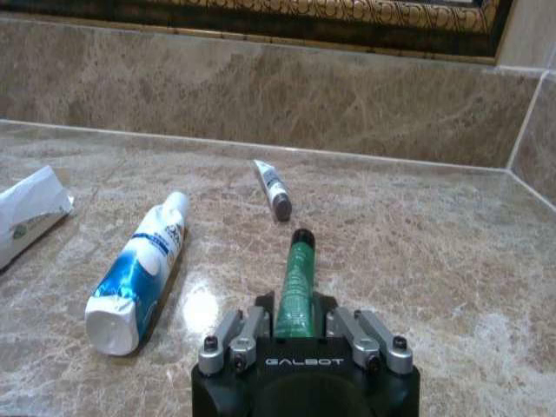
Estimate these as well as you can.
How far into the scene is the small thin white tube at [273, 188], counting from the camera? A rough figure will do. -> about 34 cm
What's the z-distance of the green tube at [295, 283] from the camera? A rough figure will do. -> about 22 cm
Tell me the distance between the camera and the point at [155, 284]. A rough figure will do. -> about 21 cm
